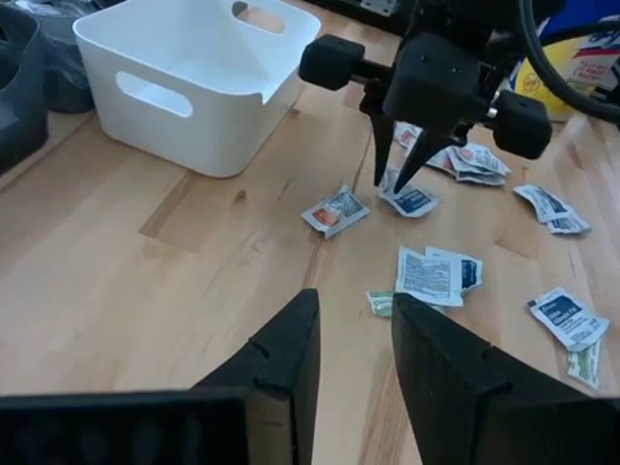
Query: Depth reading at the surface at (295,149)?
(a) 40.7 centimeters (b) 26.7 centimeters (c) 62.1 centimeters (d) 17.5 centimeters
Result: (a) 40.7 centimeters
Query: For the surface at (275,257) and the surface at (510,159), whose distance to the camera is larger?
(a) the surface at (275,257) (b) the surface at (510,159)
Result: (b) the surface at (510,159)
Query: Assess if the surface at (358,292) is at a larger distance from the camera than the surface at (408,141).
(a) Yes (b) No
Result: (b) No
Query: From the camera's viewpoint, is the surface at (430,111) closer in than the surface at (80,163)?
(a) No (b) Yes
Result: (b) Yes
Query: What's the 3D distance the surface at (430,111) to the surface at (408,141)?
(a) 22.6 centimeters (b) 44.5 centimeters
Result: (a) 22.6 centimeters
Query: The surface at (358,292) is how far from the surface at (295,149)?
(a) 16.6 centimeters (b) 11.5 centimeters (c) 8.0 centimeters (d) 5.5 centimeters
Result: (a) 16.6 centimeters
